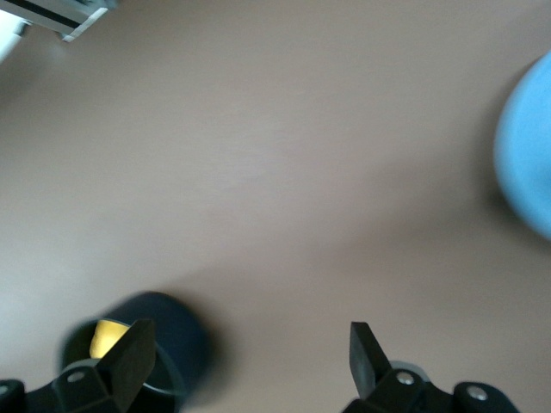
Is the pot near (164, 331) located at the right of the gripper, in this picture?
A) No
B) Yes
A)

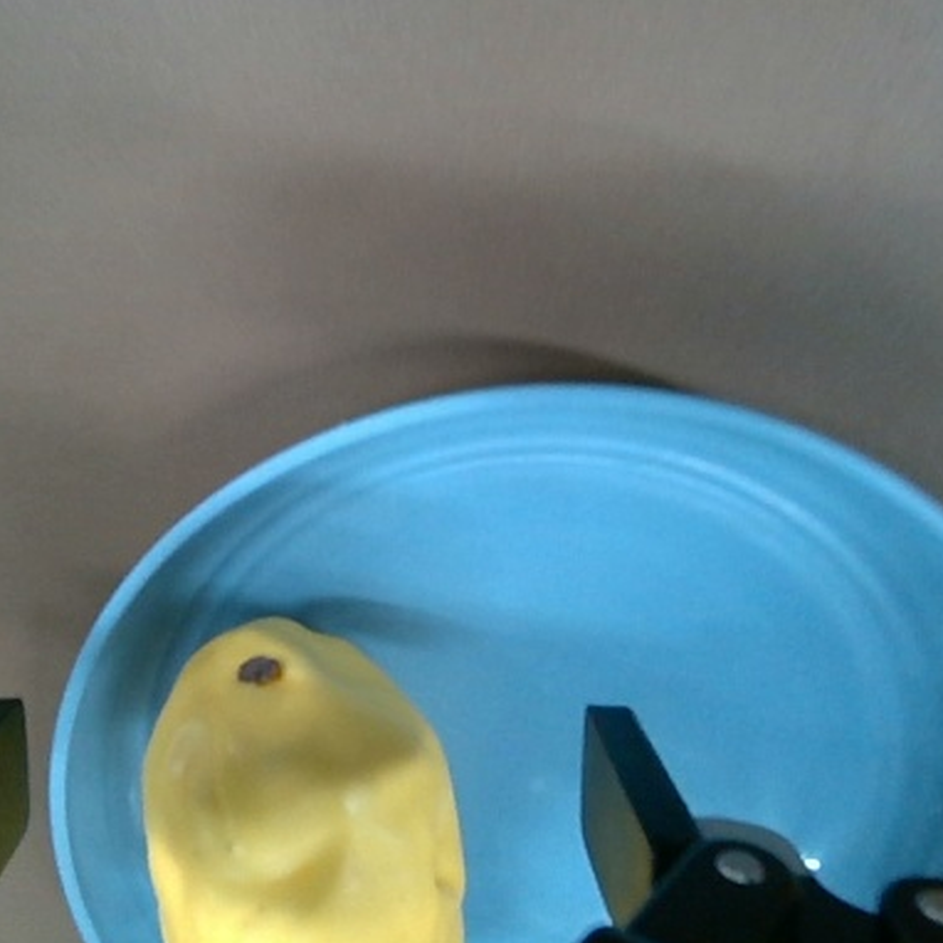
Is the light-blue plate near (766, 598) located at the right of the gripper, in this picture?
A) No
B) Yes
B)

